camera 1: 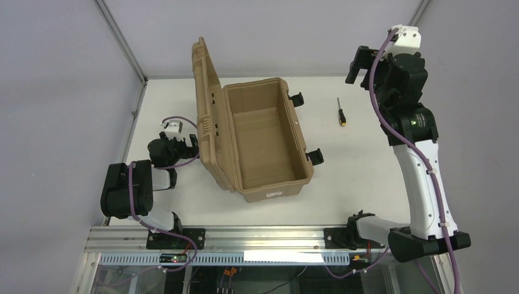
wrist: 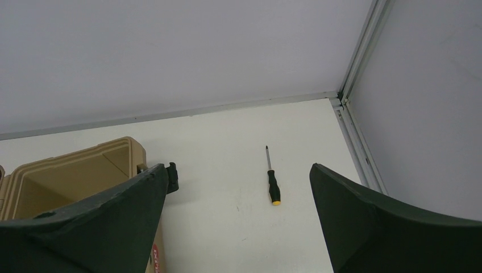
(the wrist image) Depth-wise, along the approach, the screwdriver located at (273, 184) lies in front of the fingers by 0.19 metres.
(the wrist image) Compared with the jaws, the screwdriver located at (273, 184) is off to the right.
